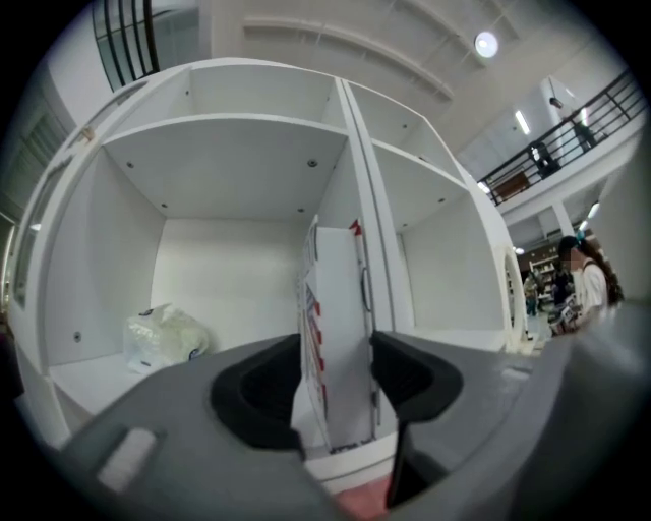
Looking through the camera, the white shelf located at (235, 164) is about 185 mm away.
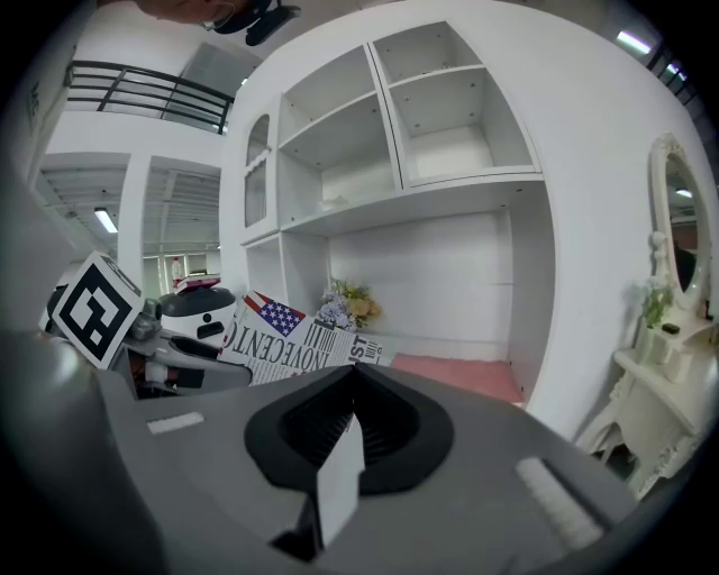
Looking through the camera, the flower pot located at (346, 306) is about 553 mm away.
